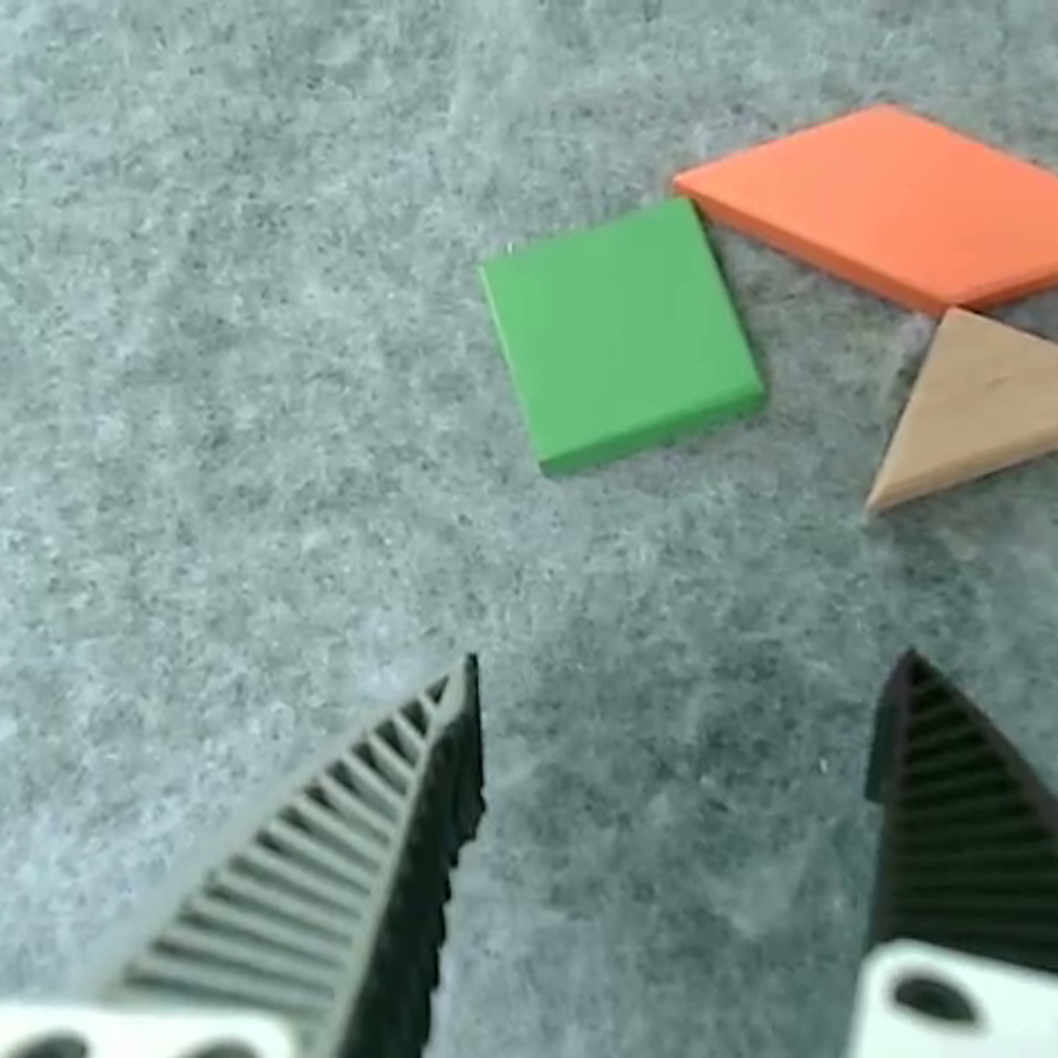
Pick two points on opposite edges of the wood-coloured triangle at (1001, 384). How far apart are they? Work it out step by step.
Actual size ≈ 2.1 cm
Edges: (977, 314), (1027, 459)
Apparent size = √((1027 - 977)² + (459 - 314)²) = 153 px
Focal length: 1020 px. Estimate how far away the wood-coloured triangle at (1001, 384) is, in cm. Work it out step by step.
Depth = focal length × actual size / apparent size = 1020 × 2.1 / 153 = 14.0 cm
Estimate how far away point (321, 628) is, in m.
0.144
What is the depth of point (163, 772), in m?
0.142
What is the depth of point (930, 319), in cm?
14.6
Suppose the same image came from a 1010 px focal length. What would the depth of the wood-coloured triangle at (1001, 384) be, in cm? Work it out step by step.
Depth = focal length × actual size / apparent size = 1010 × 2.1 / 153 = 13.9 cm
